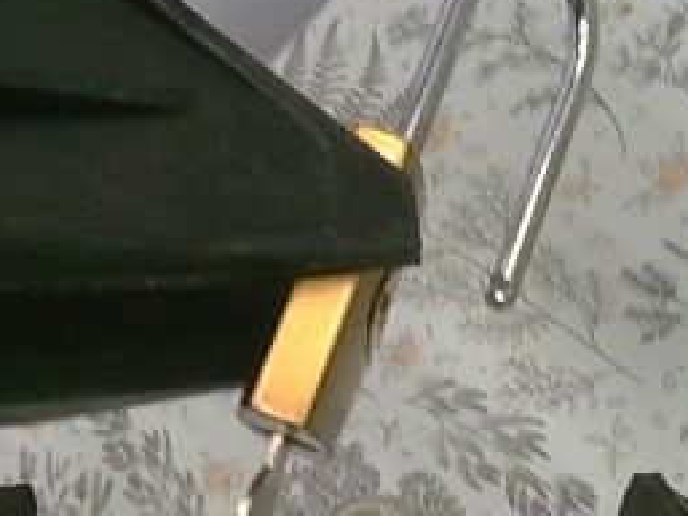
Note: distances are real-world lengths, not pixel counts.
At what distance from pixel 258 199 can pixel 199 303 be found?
6.5cm

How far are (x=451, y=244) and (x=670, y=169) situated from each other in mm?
96

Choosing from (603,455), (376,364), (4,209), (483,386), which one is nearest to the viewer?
(4,209)

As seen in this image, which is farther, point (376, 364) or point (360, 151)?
point (376, 364)

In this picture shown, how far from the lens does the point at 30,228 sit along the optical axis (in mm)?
130

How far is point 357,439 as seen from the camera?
1.451ft

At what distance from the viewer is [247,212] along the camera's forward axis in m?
0.141

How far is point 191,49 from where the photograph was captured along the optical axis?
0.486 feet

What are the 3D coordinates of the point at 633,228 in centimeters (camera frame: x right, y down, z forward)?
(11.4, -1.1, 42.0)

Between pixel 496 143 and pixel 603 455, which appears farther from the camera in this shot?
pixel 496 143

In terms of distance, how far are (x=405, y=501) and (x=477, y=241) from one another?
0.116 m

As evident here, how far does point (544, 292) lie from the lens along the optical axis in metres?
0.428

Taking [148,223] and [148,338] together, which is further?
[148,338]

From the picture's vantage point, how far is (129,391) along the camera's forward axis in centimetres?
19.7

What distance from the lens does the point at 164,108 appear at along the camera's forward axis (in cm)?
14.3

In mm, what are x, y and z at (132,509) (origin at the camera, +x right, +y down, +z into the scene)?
(-101, 120, 490)

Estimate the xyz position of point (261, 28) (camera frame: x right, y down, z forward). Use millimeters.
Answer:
(-47, -130, 618)

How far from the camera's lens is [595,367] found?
0.401 metres

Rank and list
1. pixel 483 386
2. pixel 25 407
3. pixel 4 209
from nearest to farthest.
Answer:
pixel 4 209
pixel 25 407
pixel 483 386

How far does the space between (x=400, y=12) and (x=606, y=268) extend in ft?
0.641

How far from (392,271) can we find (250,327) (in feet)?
0.168

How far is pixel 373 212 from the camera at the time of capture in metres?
0.146
